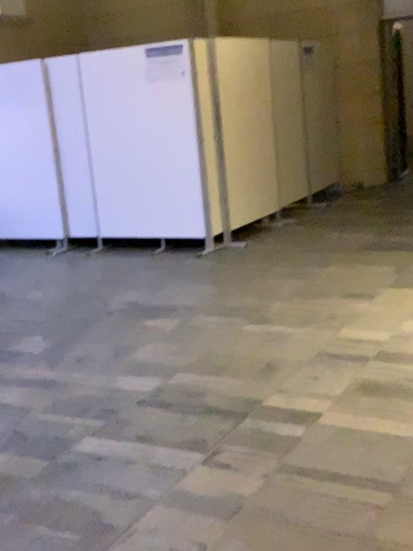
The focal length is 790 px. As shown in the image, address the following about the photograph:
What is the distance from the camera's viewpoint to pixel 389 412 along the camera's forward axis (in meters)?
3.53

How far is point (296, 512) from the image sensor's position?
2777 millimetres

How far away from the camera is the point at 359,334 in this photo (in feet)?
15.0

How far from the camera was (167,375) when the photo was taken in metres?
4.21

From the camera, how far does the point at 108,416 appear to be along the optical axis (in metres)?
3.74

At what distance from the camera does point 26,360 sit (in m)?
4.65

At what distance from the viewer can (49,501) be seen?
2967 mm

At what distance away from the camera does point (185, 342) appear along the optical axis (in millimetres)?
4716

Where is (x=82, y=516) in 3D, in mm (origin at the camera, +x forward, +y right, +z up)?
(2844, -444, -858)

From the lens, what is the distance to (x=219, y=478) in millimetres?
3049

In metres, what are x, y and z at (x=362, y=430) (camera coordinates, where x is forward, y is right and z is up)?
(3.37, 0.65, -0.65)
